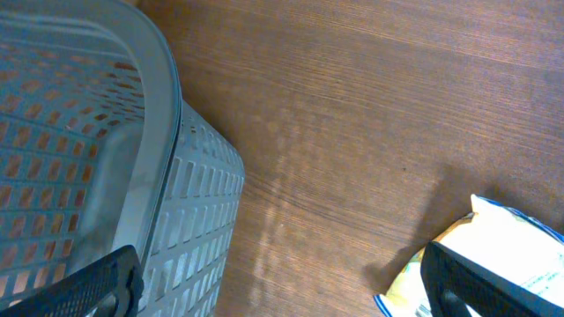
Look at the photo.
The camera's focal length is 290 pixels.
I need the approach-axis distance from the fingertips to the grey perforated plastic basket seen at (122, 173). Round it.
0.31 m forward.
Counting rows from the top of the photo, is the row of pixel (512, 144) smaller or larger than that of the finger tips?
Smaller.
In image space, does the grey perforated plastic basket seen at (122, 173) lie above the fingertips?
Yes.
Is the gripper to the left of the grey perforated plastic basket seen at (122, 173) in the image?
no
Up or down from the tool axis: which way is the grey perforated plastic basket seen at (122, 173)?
Down.
